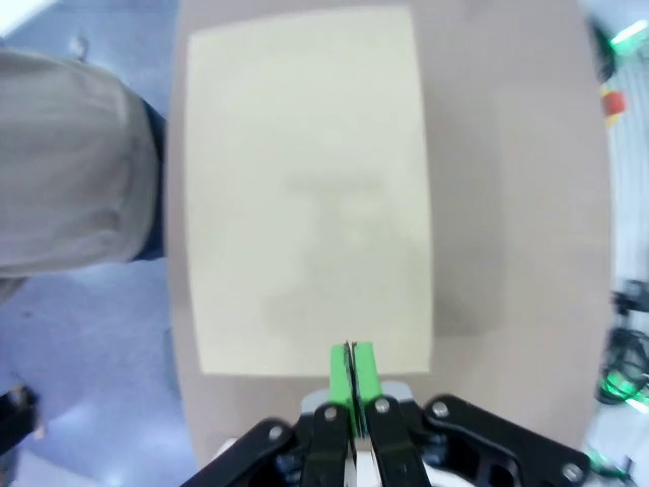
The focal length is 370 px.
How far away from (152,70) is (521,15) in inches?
58.14

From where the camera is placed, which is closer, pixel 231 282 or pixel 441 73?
pixel 231 282

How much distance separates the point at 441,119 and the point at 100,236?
49.6 centimetres

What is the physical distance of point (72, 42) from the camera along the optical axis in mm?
1372

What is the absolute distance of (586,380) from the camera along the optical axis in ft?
1.34

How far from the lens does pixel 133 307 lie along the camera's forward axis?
1.48 meters

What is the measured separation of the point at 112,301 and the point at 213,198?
1.50 m

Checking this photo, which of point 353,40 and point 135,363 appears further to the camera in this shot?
point 135,363

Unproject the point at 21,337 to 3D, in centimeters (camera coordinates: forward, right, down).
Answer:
(159.0, -178.2, 51.8)

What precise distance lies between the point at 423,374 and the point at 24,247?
20.71 inches

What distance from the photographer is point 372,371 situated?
0.403 feet

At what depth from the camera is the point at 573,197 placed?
1.296 ft

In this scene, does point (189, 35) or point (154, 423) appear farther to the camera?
point (154, 423)

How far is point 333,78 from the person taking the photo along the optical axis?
29.7cm

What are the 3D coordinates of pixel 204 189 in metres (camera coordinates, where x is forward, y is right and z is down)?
(0.313, -0.107, -0.053)

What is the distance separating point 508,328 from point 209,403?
40.9cm

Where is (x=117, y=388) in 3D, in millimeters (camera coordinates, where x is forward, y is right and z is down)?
(1548, -1040, 694)

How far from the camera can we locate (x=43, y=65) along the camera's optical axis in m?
0.33

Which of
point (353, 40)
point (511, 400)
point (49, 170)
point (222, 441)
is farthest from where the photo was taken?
point (222, 441)

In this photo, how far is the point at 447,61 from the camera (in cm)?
39.7

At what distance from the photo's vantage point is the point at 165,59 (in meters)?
1.34

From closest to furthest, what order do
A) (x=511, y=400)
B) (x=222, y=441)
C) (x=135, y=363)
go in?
(x=511, y=400)
(x=222, y=441)
(x=135, y=363)

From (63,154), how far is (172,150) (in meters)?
0.15
